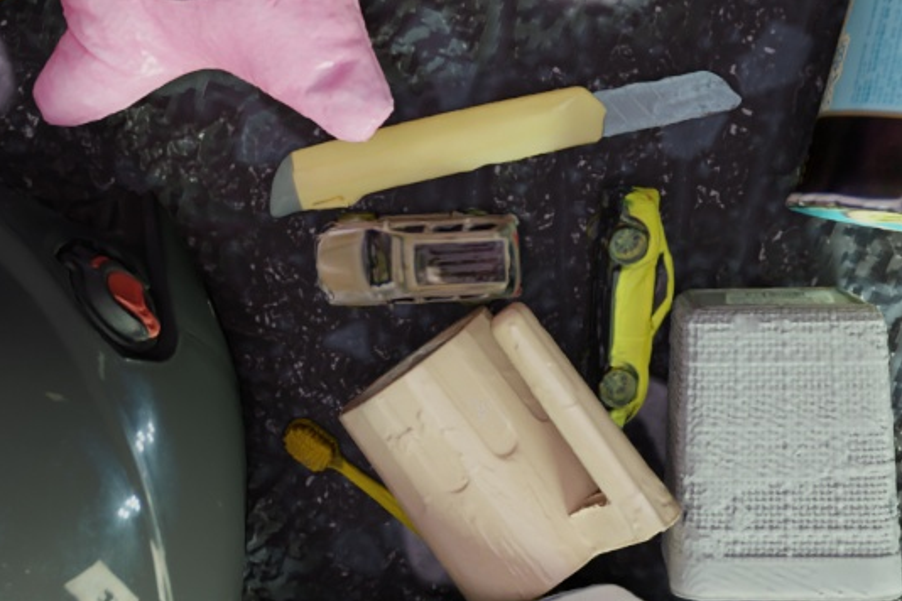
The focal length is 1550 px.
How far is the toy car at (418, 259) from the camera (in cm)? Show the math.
Edges: (316, 259), (520, 259)
Real size ~ 8.8 cm
Apparent size = 520 - 316 = 204 px
Distance from the camera = focal length * real size / apparent size = 1550 * 8.8 / 204 = 66.9 cm
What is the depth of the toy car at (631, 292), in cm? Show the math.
Edges: (636, 186), (623, 426)
Real size ~ 10.1 cm
Apparent size = sqrt((636 - 623)**2 + (426 - 186)**2) = 240 px
Distance from the camera = focal length * real size / apparent size = 1550 * 10.1 / 240 = 65.2 cm
